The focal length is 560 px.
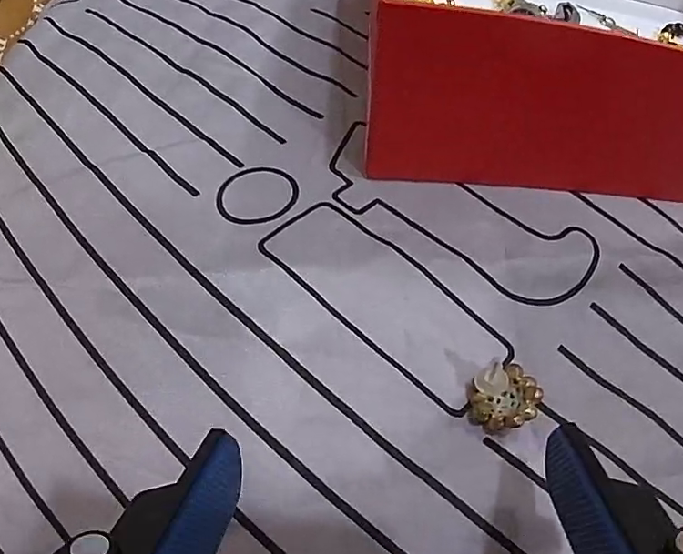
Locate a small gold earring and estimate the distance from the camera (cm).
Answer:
(502,405), 13.8 cm

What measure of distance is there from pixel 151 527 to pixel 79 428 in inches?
2.48

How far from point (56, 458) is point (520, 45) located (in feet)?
0.54

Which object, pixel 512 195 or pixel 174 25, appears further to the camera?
pixel 174 25

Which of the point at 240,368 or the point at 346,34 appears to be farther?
the point at 346,34

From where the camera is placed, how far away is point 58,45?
22.9 cm

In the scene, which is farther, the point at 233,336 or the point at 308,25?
the point at 308,25

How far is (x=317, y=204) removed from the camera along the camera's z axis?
17.6cm

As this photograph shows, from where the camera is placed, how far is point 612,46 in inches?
5.17

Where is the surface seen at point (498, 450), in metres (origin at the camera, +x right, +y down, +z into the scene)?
(0.039, 0.044, 0.134)

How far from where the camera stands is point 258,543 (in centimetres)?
12.0

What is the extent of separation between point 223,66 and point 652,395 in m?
0.20

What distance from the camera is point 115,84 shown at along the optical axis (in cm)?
21.0

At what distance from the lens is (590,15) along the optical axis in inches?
10.33

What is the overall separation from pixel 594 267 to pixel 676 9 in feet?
0.80

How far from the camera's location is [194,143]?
190mm

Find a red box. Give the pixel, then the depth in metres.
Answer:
[617,131], 0.157 metres

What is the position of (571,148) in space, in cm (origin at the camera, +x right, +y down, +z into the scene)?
(7.3, -4.2, 16.6)

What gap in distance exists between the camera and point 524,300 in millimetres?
158
